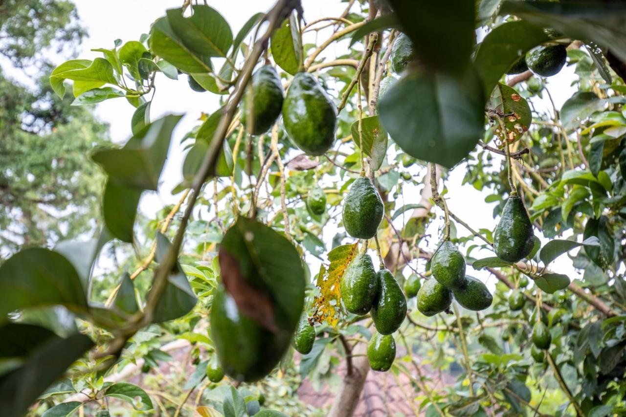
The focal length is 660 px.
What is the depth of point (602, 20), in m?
0.525
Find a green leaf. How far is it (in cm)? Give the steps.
Pixel: (435, 116)
Opposite edges: (379, 108), (484, 120)
Apparent span = √((484 − 379)² + (120 − 108)²) = 106 px
Real span ≈ 9.6 cm
Distance = focal length × real span ÷ apparent span = 660 × 9.6 ÷ 106 = 59.8 cm
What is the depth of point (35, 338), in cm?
55.9
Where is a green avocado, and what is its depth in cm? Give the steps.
Pixel: (309, 115)
Opposite edges: (299, 73), (318, 154)
Apparent span = √((318 − 299)² + (154 − 73)²) = 83 px
Real span ≈ 9.6 cm
Distance = focal length × real span ÷ apparent span = 660 × 9.6 ÷ 83 = 76.3 cm
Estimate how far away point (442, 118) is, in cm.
59.4
